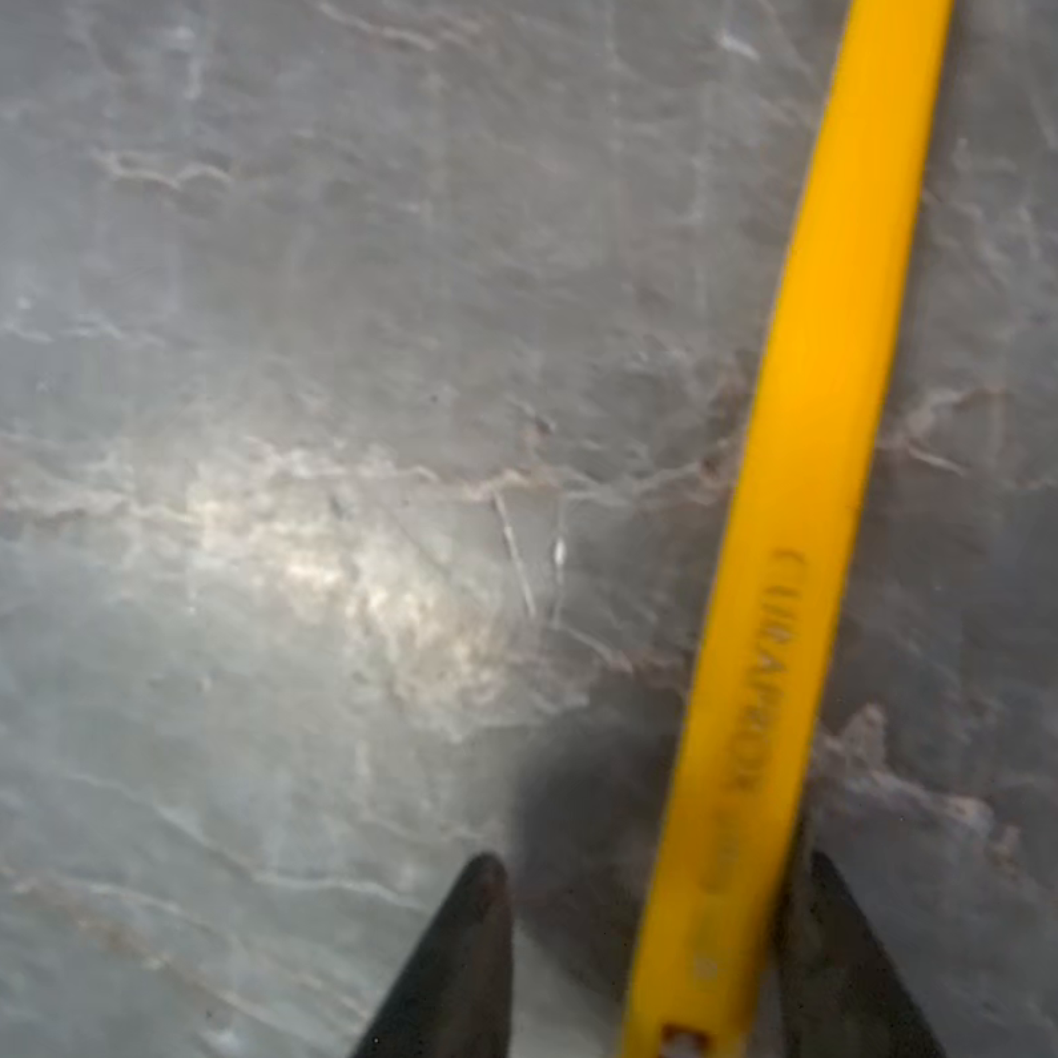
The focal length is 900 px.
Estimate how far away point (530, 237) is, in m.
0.089
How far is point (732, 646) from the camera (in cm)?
8.8
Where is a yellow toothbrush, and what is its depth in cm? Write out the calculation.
Position in the image: (823, 378)
Edges: (753, 409), (875, 437)
Size in pixels = √((875 − 753)² + (437 − 409)²) = 125 px
Actual size ≈ 1.2 cm
Distance from the camera = focal length × actual size / size in pixels = 900 × 1.2 / 125 = 8.6 cm
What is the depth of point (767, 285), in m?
0.088
